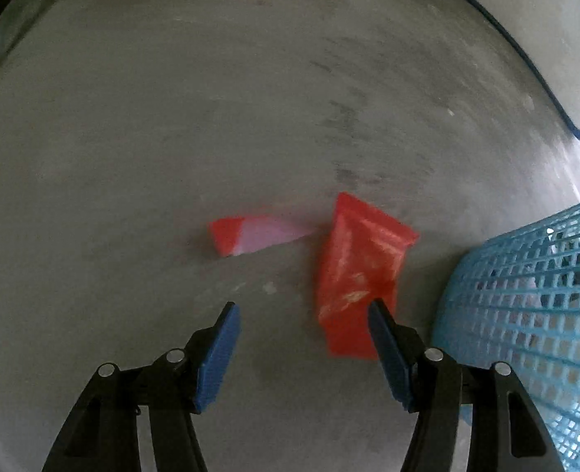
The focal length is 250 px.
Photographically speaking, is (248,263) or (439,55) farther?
(439,55)

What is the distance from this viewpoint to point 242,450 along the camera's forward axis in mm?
147

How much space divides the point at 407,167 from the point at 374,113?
5.5cm

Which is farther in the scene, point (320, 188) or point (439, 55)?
point (439, 55)

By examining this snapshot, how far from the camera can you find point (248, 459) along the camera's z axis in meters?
0.147

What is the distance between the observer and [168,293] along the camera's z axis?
6.21 inches

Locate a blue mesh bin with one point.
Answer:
[552,309]

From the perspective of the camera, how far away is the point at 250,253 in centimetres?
16.6

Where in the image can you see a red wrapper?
(359, 272)

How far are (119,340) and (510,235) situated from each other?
1.015ft

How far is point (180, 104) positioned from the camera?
17.4 cm

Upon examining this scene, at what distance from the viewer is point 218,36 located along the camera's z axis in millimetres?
186

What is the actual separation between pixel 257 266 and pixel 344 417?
0.137 m

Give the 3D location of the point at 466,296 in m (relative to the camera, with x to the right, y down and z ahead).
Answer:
(0.129, 0.044, 0.150)

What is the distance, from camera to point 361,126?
7.35 inches

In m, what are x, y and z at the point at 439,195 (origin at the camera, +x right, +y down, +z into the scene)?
(0.127, -0.035, 0.187)

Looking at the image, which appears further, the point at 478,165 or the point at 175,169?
the point at 478,165

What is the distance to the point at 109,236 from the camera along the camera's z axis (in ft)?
0.516

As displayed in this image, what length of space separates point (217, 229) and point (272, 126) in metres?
0.088
